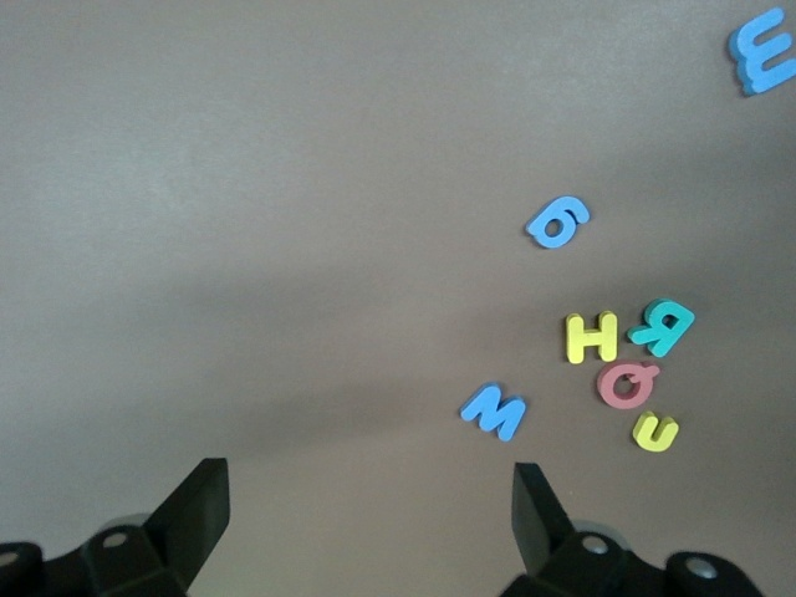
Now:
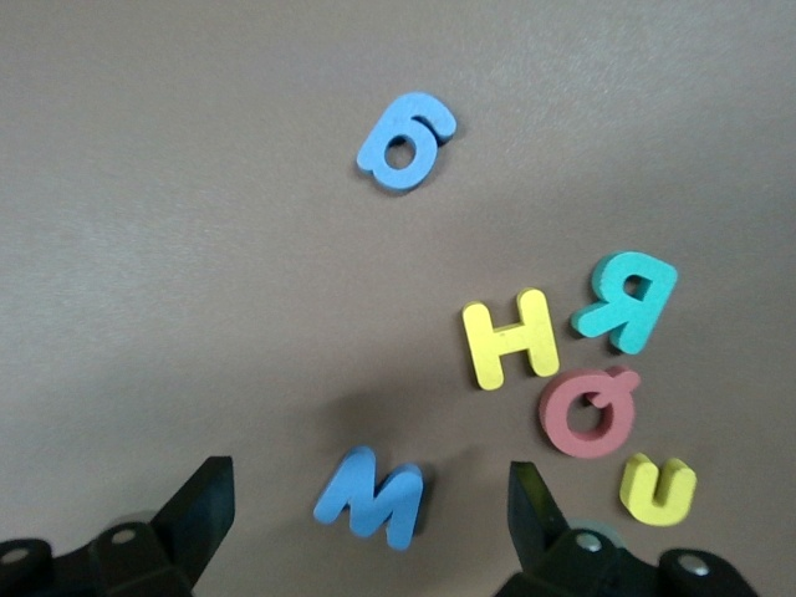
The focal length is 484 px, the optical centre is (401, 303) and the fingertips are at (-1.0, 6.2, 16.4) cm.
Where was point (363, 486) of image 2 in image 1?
[491, 404]
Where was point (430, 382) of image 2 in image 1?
[540, 354]
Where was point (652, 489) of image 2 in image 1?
[652, 431]
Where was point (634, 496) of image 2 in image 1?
[641, 434]
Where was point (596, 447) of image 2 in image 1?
[626, 403]
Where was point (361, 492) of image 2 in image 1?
[489, 407]
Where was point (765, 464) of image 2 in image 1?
[720, 427]
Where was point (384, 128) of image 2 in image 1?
[548, 214]
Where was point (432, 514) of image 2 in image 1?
[527, 424]
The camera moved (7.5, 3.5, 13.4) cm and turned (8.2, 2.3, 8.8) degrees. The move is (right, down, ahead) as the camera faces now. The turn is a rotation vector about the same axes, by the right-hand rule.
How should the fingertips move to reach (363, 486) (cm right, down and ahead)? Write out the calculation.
Same point in image 1: (491, 404)
Lens distortion: small
Without the rotation = (491, 404) rotated by (-8.2, -2.3, -8.8) degrees = (494, 463)
Disparity in x = 494 - 363 = 131 px
Pixels from centre = 494 - 401 = 93 px
Depth = (focal length * move right - pixels from centre * move ahead) / disparity = (484 * 7.5 - 93 * 13.4) / 131 = (3630 - 1246.2) / 131 = 2383.8 / 131 = 18.2 cm
Right of the camera = (x - centre x) * depth / focal length = (363 - 401) * 18.2 / 484 = -1.4 cm
Down from the camera = (y - centre y) * depth / focal length = (486 - 303) * 18.2 / 484 = 6.9 cm
From the fingertips = (right, down, depth) - fingertips = (-1.4, 6.9, 18.2) - (-1.0, 6.2, 16.4) = (-0.4, 0.7, 1.8) cm
Is that point where the fingertips would close? no
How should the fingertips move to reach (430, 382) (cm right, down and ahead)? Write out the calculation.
Same point in image 1: (540, 354)
Lens distortion: small
Without the rotation = (540, 354) rotated by (-8.2, -2.3, -8.8) degrees = (534, 403)
Disparity in x = 534 - 430 = 104 px
Pixels from centre = 534 - 401 = 133 px
Depth = (focal length * move right - pixels from centre * move ahead) / disparity = (484 * 7.5 - 133 * 13.4) / 104 = (3630 - 1782.2) / 104 = 1847.8 / 104 = 17.8 cm
Right of the camera = (x - centre x) * depth / focal length = (430 - 401) * 17.8 / 484 = 1.1 cm
Down from the camera = (y - centre y) * depth / focal length = (382 - 303) * 17.8 / 484 = 2.9 cm
From the fingertips = (right, down, depth) - fingertips = (1.1, 2.9, 17.8) - (-1.0, 6.2, 16.4) = (2.1, -3.3, 1.4) cm
Is that point where the fingertips would close? no
